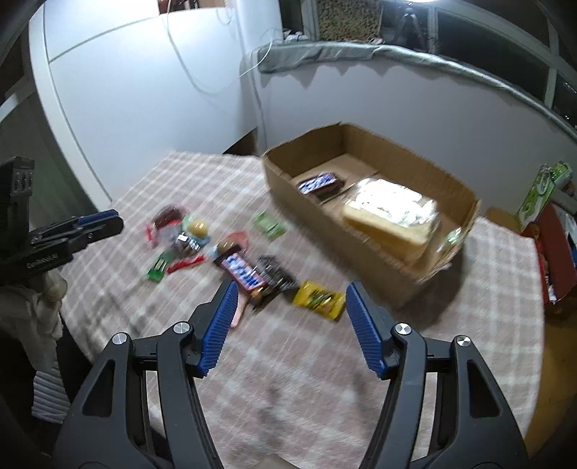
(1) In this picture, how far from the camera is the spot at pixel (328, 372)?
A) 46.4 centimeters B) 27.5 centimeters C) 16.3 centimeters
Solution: C
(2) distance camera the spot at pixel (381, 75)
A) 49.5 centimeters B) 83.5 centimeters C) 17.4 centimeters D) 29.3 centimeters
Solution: A
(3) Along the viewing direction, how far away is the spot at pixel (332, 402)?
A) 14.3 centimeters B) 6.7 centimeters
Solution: A
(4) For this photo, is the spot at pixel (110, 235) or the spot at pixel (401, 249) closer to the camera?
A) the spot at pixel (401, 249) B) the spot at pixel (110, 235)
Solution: B
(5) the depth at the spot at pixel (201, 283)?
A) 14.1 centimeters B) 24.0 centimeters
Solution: B
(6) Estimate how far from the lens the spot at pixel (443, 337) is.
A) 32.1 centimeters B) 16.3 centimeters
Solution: B
